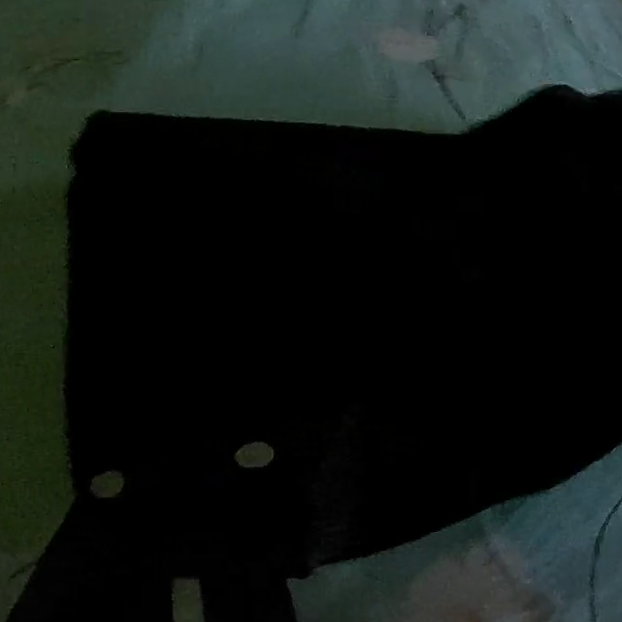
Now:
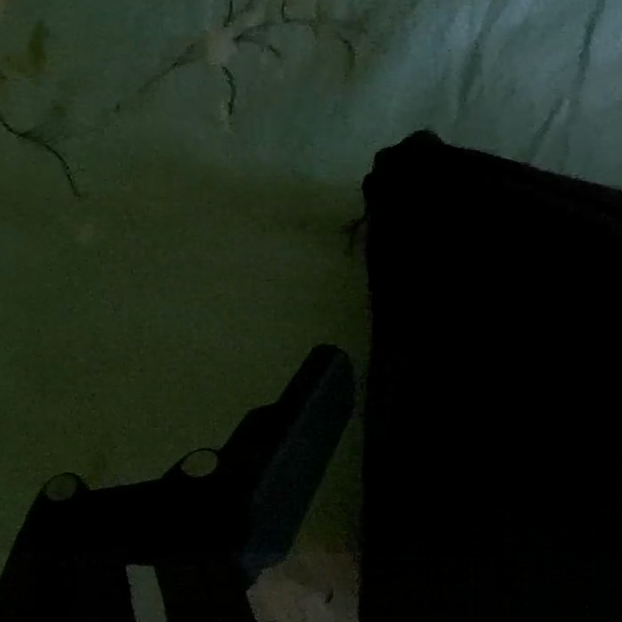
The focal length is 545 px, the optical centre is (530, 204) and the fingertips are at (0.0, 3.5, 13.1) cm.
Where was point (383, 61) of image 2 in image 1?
[126, 71]
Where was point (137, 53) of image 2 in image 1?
out of view
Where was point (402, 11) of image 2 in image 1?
[142, 26]
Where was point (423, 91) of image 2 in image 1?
[154, 87]
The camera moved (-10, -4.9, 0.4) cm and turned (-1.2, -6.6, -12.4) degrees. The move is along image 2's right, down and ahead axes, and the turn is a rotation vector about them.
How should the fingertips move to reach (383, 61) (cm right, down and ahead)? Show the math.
In image 1: (126, 71)
Lens distortion: too large to triangulate
Depth ≈ 23.6 cm
Right of the camera ≈ -6.7 cm
Down from the camera ≈ -6.6 cm
From the fingertips = (right, down, depth) - fingertips = (-6.7, -6.6, 23.6) - (0.0, 3.5, 13.1) = (-6.7, -10.1, 10.5) cm
Would closing now pinch that exact spot? no
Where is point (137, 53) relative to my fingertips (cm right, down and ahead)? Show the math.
In image 1: out of view, so can't triangulate
Depth ≈ 19.8 cm
Right of the camera ≈ -18.4 cm
Down from the camera ≈ -7.1 cm
From the fingertips = (right, down, depth) - fingertips = (-18.4, -7.1, 19.8) - (0.0, 3.5, 13.1) = (-18.4, -10.6, 6.7) cm
Would closing now pinch that exact spot? no
